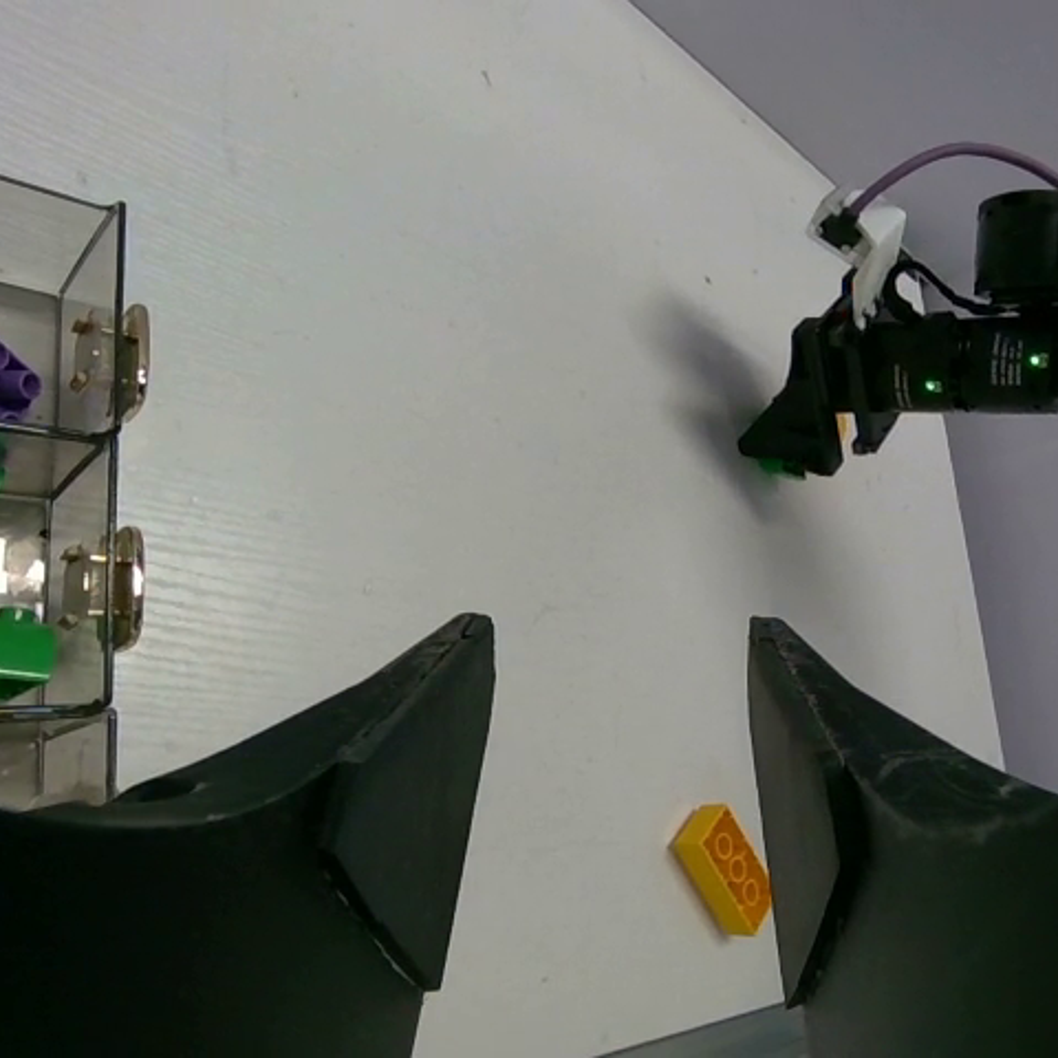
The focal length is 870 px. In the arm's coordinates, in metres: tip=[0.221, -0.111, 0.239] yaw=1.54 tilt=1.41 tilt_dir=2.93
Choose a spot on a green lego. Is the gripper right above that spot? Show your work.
Green lego: at (7, 649)
Spot straight below the gripper: (132, 780)
Offset right in the image ≈ -0.054 m
Offset up in the image ≈ 0.024 m
Image right, in the arm's axes = (cos(yaw), sin(yaw)) = (cos(1.54), sin(1.54)) = (0.031, 1.000)
Image up, in the arm's axes = (-sin(yaw), cos(yaw)) = (-1.000, 0.031)
Move = offset right × image right + offset up × image up = -0.054 × (0.031, 1.000) + 0.024 × (-1.000, 0.031) = (-0.026, -0.053) m
Goal = tip + move = (0.221, -0.111) + (-0.026, -0.053) = (0.195, -0.164) m
Distance to move = √((-0.026)² + (-0.053)²) = 0.059 m
Lined up (within 0.02 m)? 0.059 ≥ 0.02, so no
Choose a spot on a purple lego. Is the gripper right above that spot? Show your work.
Purple lego: at (1, 386)
Spot straight below the gripper: (132, 780)
Offset right in the image ≈ -0.075 m
Offset up in the image ≈ 0.113 m
Image right, in the arm's axes = (cos(yaw), sin(yaw)) = (cos(1.54), sin(1.54)) = (0.031, 1.000)
Image up, in the arm's axes = (-sin(yaw), cos(yaw)) = (-1.000, 0.031)
Move = offset right × image right + offset up × image up = -0.075 × (0.031, 1.000) + 0.113 × (-1.000, 0.031) = (-0.115, -0.071) m
Goal = tip + move = (0.221, -0.111) + (-0.115, -0.071) = (0.106, -0.182) m
Distance to move = √((-0.115)² + (-0.071)²) = 0.135 m
Lined up (within 0.02 m)? 0.135 ≥ 0.02, so no
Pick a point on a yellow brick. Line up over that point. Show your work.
Yellow brick: at (713, 847)
Spot straight below the gripper: (132, 780)
Offset right in the image ≈ 0.279 m
Offset up in the image ≈ 0.000 m
Image right, in the arm's axes = (cos(yaw), sin(yaw)) = (cos(1.54), sin(1.54)) = (0.031, 1.000)
Image up, in the arm's axes = (-sin(yaw), cos(yaw)) = (-1.000, 0.031)
Move = offset right × image right + offset up × image up = 0.279 × (0.031, 1.000) + 0.000 × (-1.000, 0.031) = (0.009, 0.279) m
Goal = tip + move = (0.221, -0.111) + (0.009, 0.279) = (0.230, 0.168) m
Distance to move = √(0.009² + 0.279²) = 0.279 m
Already lined up (within 0.02 m)? 0.279 ≥ 0.02, so no
